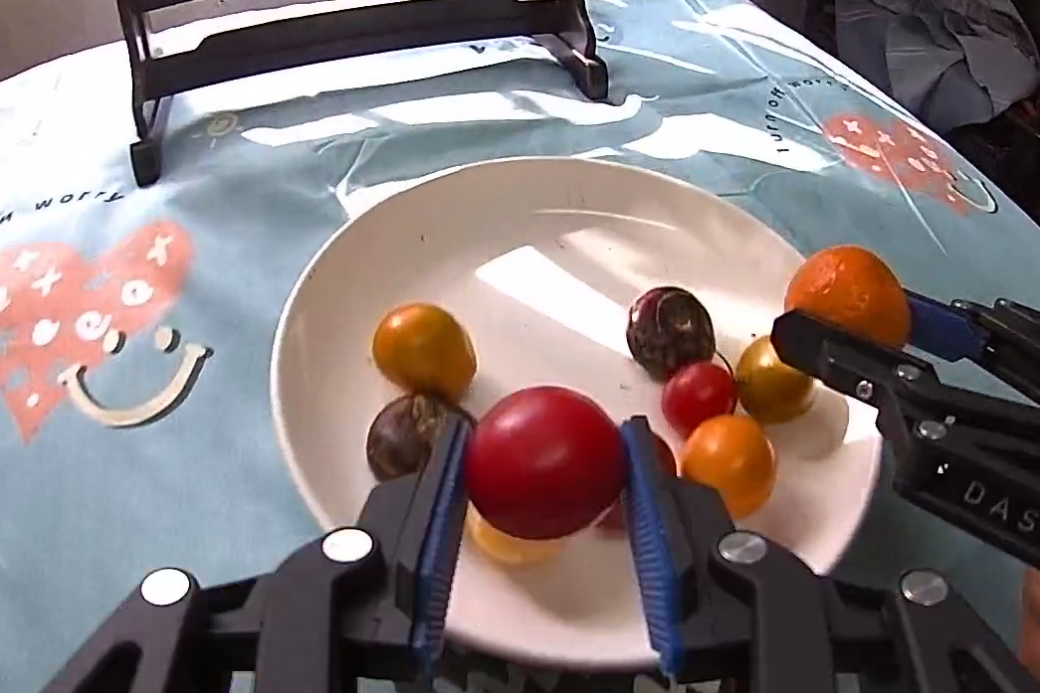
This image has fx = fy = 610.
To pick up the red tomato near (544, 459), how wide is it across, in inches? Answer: 1.1 inches
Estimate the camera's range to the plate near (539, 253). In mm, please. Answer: 318 millimetres
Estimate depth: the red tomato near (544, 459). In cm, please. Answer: 10.3 centimetres
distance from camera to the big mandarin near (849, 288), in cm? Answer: 17.4 centimetres
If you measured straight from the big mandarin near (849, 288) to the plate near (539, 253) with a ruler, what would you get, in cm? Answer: 17.4 centimetres
